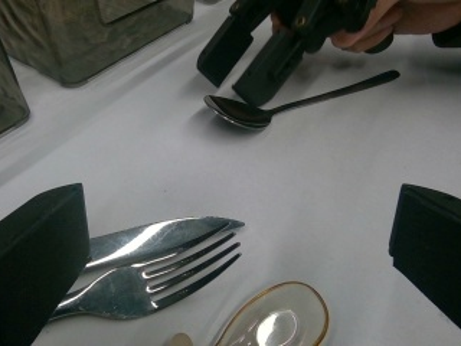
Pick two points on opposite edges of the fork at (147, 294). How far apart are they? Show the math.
Physical size ~ 2.1 cm
Endpoints: (139, 264), (153, 312)
Size in pixels = sqrt((153 - 139)**2 + (312 - 264)**2) = 50 px
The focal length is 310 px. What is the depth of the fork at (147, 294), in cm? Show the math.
Distance from the camera = focal length * physical size / size in pixels = 310 * 2.1 / 50 = 13.0 cm
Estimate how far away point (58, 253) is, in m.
0.074
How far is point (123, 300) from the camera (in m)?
0.126
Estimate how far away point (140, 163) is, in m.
0.178
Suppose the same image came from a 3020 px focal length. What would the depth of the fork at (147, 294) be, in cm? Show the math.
Distance from the camera = focal length * physical size / size in pixels = 3020 * 2.1 / 50 = 126.8 cm
